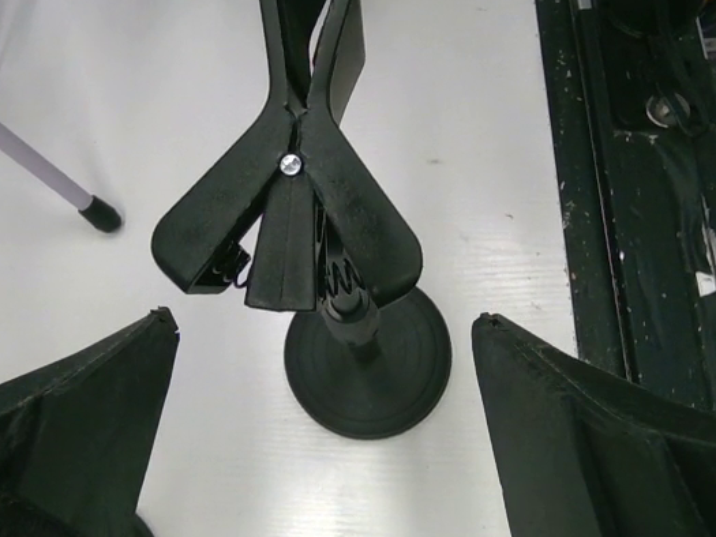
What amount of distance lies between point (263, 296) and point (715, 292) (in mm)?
358

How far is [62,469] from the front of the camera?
9.0 cm

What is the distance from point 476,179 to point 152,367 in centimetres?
30.5

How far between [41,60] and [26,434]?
18.77 inches

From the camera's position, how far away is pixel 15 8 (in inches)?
18.42

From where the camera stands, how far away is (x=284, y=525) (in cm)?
33.2

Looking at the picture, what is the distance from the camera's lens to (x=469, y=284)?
0.37m

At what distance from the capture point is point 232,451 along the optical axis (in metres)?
0.35

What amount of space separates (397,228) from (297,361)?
267mm

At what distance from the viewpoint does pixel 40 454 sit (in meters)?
0.08

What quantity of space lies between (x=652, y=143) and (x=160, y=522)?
0.42 metres

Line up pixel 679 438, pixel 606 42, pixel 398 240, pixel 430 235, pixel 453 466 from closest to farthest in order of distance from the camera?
pixel 679 438 → pixel 398 240 → pixel 453 466 → pixel 430 235 → pixel 606 42

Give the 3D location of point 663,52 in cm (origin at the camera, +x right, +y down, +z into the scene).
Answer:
(22.8, -16.2, 39.7)

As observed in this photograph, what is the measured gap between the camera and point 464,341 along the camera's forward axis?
0.36 metres

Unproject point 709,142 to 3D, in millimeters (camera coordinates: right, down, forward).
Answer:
(252, -90, 381)

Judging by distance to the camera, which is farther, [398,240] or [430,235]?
[430,235]

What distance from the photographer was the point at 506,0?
43.1 centimetres

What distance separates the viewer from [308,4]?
0.363ft

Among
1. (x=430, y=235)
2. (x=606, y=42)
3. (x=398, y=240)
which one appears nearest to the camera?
(x=398, y=240)

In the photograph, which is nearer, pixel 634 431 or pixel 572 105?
pixel 634 431

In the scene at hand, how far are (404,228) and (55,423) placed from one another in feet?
0.23

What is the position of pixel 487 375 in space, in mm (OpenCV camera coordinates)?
(33, 27, 137)

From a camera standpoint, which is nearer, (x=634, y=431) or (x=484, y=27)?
(x=634, y=431)
